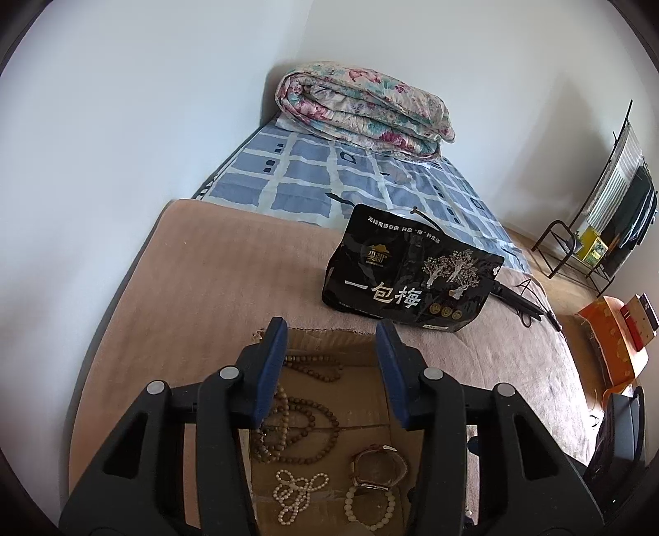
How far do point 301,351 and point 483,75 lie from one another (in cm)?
169.0

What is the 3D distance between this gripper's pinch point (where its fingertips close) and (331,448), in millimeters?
177

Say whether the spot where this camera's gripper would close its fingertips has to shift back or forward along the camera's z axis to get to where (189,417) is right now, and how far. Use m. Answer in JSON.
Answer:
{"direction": "back", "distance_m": 0.068}

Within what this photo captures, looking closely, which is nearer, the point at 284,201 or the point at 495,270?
the point at 495,270

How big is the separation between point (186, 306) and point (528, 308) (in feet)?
2.206

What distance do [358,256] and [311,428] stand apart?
0.203 metres

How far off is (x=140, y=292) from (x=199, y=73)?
0.374m

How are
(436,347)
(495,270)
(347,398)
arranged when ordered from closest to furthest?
(347,398) < (495,270) < (436,347)

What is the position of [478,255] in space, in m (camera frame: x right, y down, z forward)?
(0.196, -0.006, 0.297)

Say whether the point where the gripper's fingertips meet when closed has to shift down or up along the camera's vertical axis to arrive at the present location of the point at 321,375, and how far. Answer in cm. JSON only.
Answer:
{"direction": "down", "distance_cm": 9.4}

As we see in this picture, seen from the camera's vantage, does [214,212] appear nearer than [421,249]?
No

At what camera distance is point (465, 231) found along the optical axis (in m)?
0.685

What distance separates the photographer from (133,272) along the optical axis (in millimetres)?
285

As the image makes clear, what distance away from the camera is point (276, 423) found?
0.215 m

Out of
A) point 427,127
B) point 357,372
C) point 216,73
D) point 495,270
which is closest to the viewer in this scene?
point 357,372

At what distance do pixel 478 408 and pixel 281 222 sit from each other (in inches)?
16.45

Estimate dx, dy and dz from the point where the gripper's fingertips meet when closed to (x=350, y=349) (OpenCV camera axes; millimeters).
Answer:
(22, 65, 141)

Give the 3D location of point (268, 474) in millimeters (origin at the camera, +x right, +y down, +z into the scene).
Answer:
(-60, 206, 173)

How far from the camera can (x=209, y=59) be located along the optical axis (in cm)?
31.6

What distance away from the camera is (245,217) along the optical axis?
42.2 cm

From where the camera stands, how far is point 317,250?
42.0cm

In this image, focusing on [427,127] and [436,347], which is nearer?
[436,347]

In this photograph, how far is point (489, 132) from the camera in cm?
125.4

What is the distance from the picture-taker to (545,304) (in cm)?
52.3

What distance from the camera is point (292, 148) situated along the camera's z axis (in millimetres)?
763

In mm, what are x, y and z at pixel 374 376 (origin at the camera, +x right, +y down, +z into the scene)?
(53, 141, 283)

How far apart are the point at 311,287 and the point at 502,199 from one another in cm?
187.2
